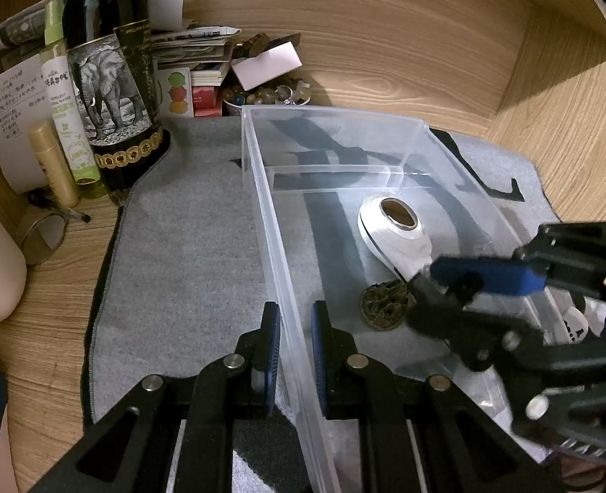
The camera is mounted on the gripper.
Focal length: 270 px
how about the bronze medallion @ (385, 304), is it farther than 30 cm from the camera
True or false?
False
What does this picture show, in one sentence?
It shows robot grippers working at a clear plastic bin that holds a couple of small objects, on a cloth-covered wooden surface.
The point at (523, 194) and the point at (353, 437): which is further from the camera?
point at (523, 194)
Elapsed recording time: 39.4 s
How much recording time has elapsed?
The elapsed recording time is 39.4 seconds.
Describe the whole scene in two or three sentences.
A clear plastic bin sits on a grey cloth over a wooden surface, with a white rounded object and a round, carved-looking brownish piece inside it. Black gripper jaws straddle the bin's near wall, and another dark mechanical arm with a blue part reaches in from the right. Bottles, papers and a small container of beads are gathered along the back and left.
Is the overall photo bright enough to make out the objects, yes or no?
Yes
